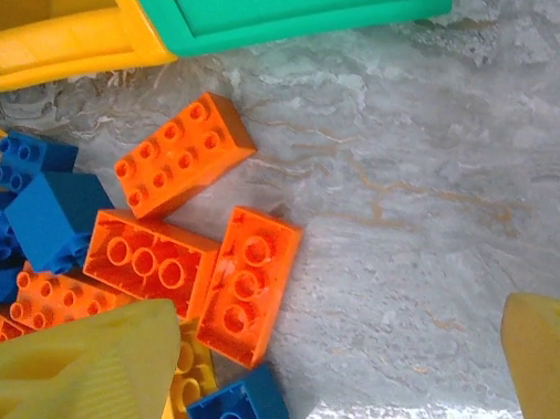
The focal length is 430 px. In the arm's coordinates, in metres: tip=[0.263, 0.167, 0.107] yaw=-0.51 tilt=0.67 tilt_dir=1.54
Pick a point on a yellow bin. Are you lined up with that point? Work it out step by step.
Yellow bin: at (38, 38)
Spot straight below the gripper: (416, 267)
Error right in the picture ≈ -0.162 m
Error up in the picture ≈ 0.108 m
Picture right, in the arm's axes = (cos(yaw), sin(yaw)) = (cos(-0.51), sin(-0.51)) = (0.873, -0.488)
Picture up, in the arm's axes = (-sin(yaw), cos(yaw)) = (0.488, 0.873)
Move = error right · picture right + error up · picture up = -0.162 · (0.873, -0.488) + 0.108 · (0.488, 0.873) = (-0.089, 0.173) m
Goal = tip + move = (0.263, 0.167) + (-0.089, 0.173) = (0.174, 0.340) m
Distance to move = √((-0.089)² + 0.173²) = 0.195 m
Lined up (within 0.02 m)? 0.195 ≥ 0.02, so no
